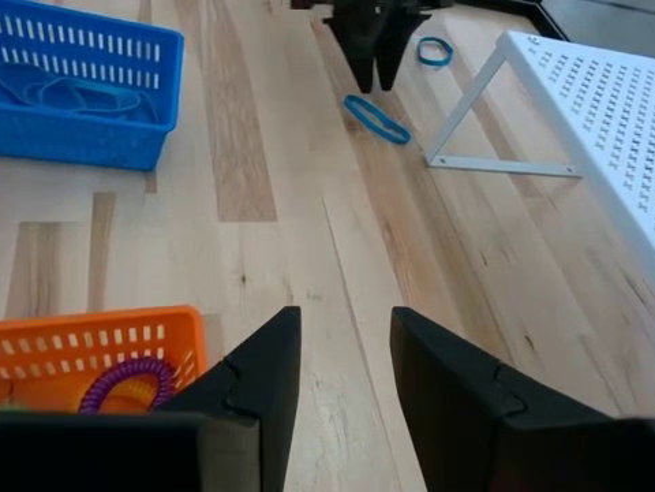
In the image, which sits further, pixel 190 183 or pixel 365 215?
pixel 365 215

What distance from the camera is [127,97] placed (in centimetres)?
36.8

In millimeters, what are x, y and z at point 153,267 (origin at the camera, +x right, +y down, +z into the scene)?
(-118, 14, 295)

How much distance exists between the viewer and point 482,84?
38.0 centimetres

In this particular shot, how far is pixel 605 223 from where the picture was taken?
0.49 meters

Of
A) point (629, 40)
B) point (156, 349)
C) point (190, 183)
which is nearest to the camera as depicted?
point (156, 349)

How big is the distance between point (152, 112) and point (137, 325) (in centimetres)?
21.8

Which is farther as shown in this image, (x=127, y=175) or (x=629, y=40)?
(x=629, y=40)

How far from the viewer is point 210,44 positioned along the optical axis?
1.463 ft

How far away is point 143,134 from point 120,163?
0.04 metres

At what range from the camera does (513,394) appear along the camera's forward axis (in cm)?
6.5

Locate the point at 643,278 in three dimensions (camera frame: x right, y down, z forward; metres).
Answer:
(0.315, 0.032, 0.456)

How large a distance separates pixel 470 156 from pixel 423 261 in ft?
0.54

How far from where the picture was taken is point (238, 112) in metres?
0.40

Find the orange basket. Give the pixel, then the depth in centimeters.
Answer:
(18,358), 21.1 centimeters

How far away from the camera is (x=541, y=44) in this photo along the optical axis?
347 millimetres

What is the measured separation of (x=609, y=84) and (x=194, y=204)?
12.85 inches

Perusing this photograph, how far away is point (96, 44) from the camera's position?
1.113ft
